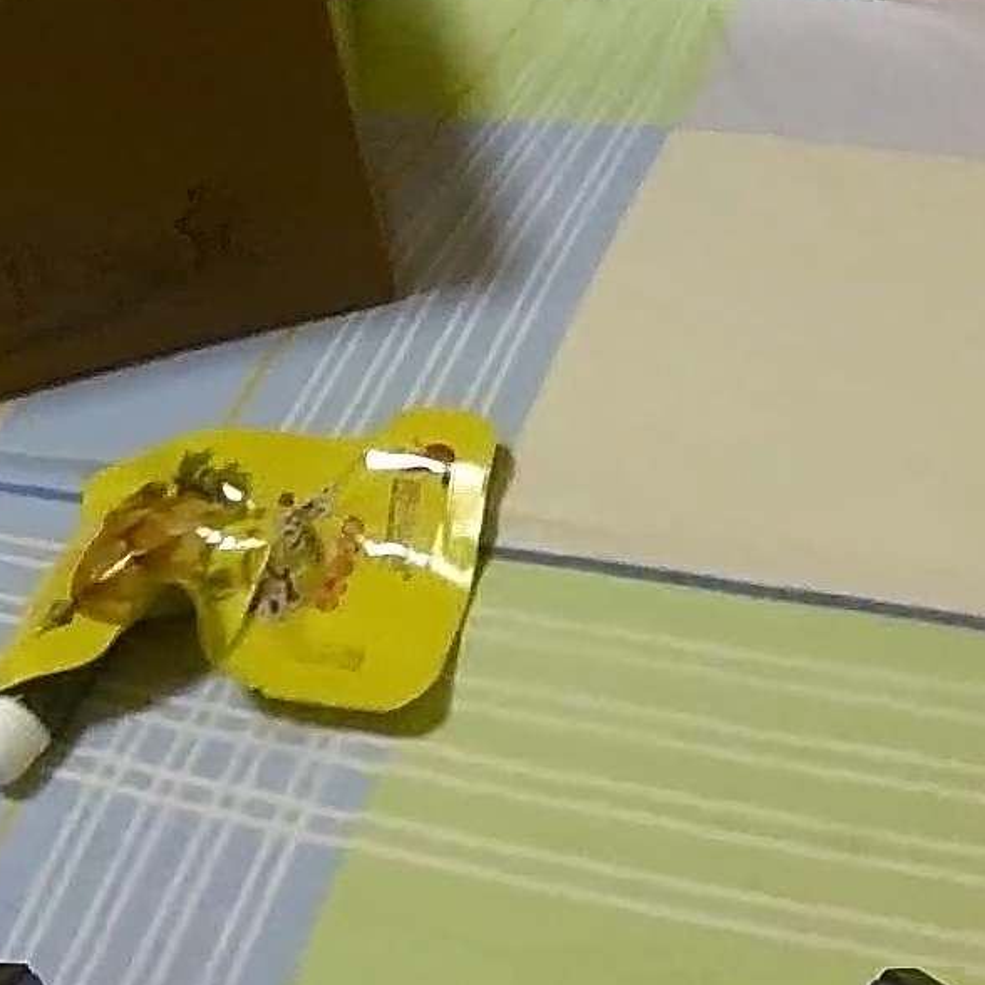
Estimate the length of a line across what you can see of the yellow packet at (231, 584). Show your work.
Real span ≈ 10.0 cm
Opposite edges: (21, 624), (481, 537)
Span in pixels = √((481 - 21)² + (624 - 537)²) = 468 px
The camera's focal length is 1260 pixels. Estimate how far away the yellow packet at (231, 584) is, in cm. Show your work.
Distance = focal length · real span / span in pixels = 1260 · 10.0 / 468 = 26.9 cm
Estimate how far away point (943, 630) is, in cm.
23.6
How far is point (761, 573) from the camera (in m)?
0.251
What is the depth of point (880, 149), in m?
0.329
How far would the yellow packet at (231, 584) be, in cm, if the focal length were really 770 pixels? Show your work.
Distance = focal length · real span / span in pixels = 770 · 10.0 / 468 = 16.5 cm
